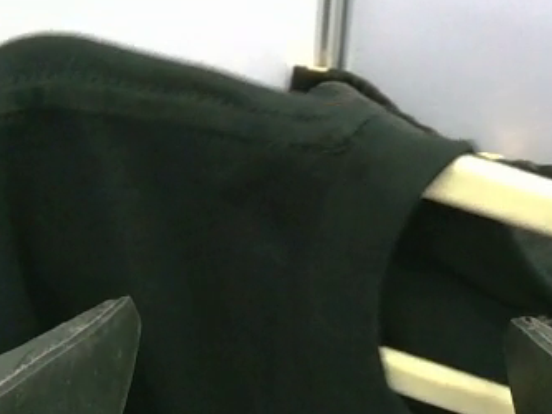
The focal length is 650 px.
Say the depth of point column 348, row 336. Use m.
0.155
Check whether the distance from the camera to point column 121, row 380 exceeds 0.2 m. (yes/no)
No.
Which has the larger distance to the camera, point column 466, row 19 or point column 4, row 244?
point column 466, row 19
